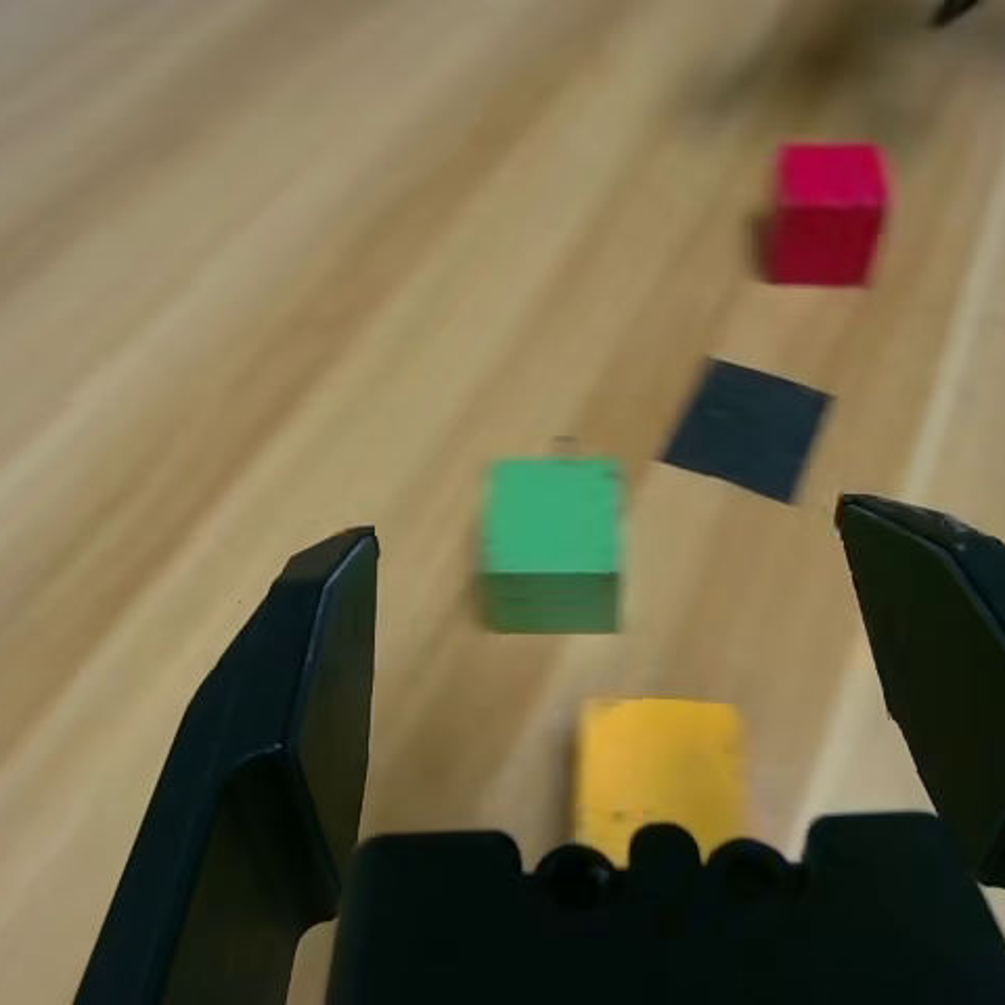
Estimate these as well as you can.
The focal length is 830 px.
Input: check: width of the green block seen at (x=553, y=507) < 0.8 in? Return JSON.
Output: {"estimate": false}
